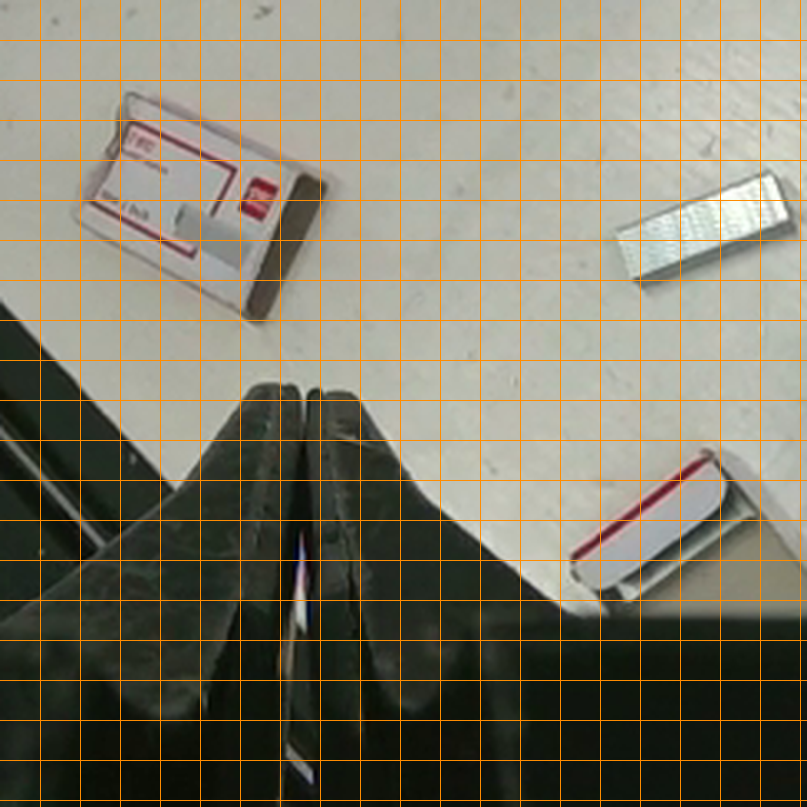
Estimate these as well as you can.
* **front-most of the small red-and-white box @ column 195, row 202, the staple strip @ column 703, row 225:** staple strip
